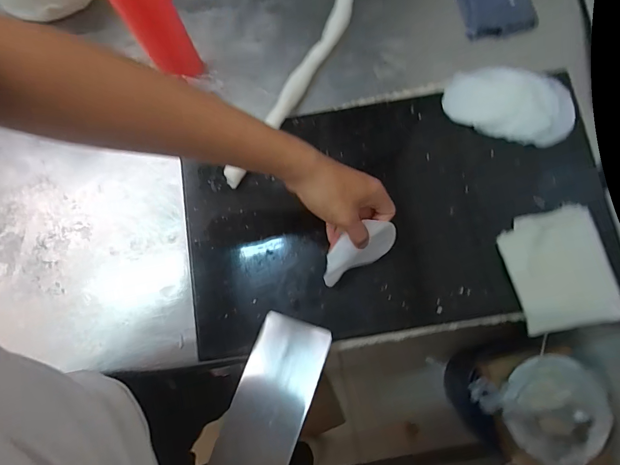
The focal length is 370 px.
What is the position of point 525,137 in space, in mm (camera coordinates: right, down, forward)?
(293, -130, 507)

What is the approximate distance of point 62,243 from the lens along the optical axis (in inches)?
21.01

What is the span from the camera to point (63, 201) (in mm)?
544

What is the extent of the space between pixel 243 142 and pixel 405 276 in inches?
11.15

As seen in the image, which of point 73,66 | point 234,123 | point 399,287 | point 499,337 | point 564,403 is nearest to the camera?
point 73,66

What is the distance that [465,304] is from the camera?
474mm

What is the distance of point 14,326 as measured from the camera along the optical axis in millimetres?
516

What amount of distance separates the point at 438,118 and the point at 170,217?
407 millimetres

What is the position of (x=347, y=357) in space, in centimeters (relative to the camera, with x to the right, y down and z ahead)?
(14.0, 46.8, 139.3)

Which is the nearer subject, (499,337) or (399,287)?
(399,287)

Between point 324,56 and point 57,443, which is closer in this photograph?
point 57,443

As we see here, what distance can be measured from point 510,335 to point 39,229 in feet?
4.363

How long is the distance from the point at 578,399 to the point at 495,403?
17.6cm

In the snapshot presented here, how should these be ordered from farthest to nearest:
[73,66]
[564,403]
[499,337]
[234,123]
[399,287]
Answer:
[499,337] → [564,403] → [399,287] → [234,123] → [73,66]

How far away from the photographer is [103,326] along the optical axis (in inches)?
20.27

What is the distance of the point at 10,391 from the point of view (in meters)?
0.284

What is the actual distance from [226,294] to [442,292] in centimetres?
27.9

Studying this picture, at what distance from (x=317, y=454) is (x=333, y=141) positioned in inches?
52.37

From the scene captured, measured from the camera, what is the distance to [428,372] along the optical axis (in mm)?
1303

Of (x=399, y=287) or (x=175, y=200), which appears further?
(x=175, y=200)

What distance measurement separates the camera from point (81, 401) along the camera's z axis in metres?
0.376

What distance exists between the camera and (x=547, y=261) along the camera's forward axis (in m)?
0.456

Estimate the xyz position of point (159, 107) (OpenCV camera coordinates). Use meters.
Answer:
(-0.109, -0.090, 0.268)
